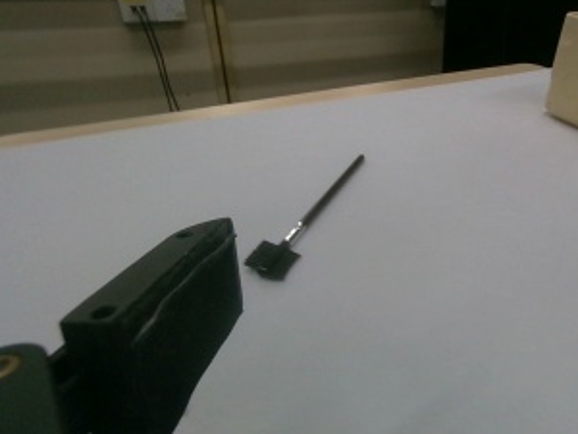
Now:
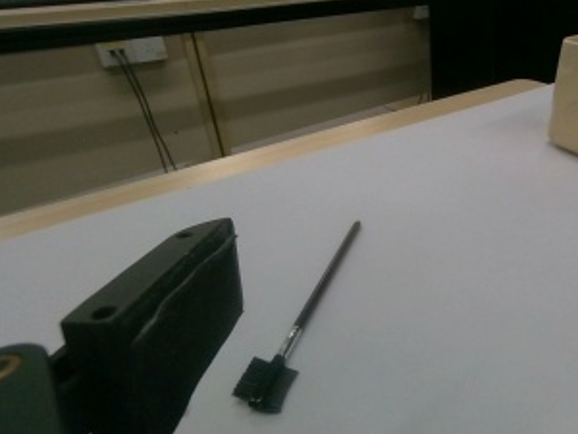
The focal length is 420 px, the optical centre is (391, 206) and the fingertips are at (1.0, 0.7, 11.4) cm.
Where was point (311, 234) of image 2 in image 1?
[318, 162]
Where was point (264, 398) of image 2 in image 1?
[270, 268]
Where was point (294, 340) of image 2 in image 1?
[299, 233]
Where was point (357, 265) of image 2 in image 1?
[359, 187]
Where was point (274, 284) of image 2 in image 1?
[283, 193]
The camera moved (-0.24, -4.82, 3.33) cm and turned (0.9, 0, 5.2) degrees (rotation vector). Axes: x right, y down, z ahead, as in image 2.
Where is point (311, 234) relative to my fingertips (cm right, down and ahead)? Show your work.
Match in image 1: (318, 162)
Lens distortion: small
Corrected for the turn = (318, 162) rotated by (-0.9, 0, -5.2) degrees = (315, 175)
Shift in y = 175 - 234 = -59 px
Pixels from centre = 175 - 206 = -31 px
Depth = (focal length × move down - pixels from centre × move ahead) / shift = (420 × (-4.82) - (-31) × 3.33) / (-59) = (-2024.4 - (-103.23)) / (-59) = -1921.17 / (-59) = 32.6 cm
Right of the camera = (x - centre x) × depth / focal length = (311 - 391) × 32.6 / 420 = -6.2 cm
Down from the camera = (y - centre y) × depth / focal length = (234 - 206) × 32.6 / 420 = 2.2 cm
Offset = (right, down, depth) - fingertips = (-6.2, 2.2, 32.6) - (1.0, 0.7, 11.4) = (-7.2, 1.5, 21.2) cm
Is that point where the fingertips would close? no
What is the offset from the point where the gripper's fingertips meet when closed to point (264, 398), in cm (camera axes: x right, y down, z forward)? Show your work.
Match in image 1: (270, 268)
Lens distortion: small
Corrected for the turn = (270, 268) rotated by (-0.9, 0, -5.2) degrees = (276, 286)
Shift in y = 286 - 398 = -112 px
Pixels from centre = 286 - 206 = 80 px
Depth = (focal length × move down - pixels from centre × move ahead) / shift = (420 × (-4.82) - 80 × 3.33) / (-112) = (-2024.4 - 266.4) / (-112) = -2290.8 / (-112) = 20.5 cm
Right of the camera = (x - centre x) × depth / focal length = (264 - 391) × 20.5 / 420 = -6.2 cm
Down from the camera = (y - centre y) × depth / focal length = (398 - 206) × 20.5 / 420 = 9.4 cm
Offset = (right, down, depth) - fingertips = (-6.2, 9.4, 20.5) - (1.0, 0.7, 11.4) = (-7.2, 8.7, 9.1) cm
Is that point where the fingertips would close? no
